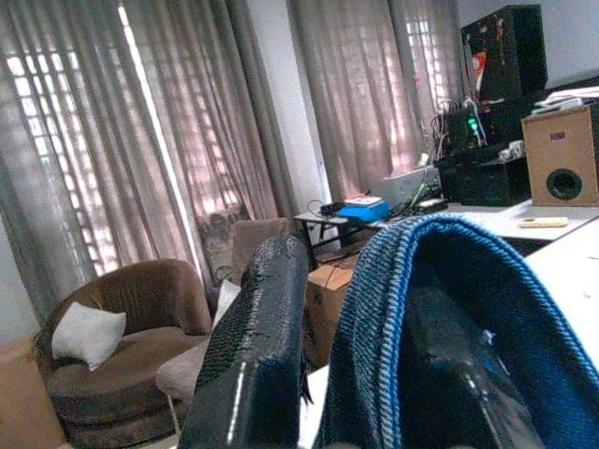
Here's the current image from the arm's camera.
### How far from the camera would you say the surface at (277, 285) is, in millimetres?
73 mm

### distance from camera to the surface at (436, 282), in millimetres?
70 mm

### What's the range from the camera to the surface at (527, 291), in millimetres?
76 mm

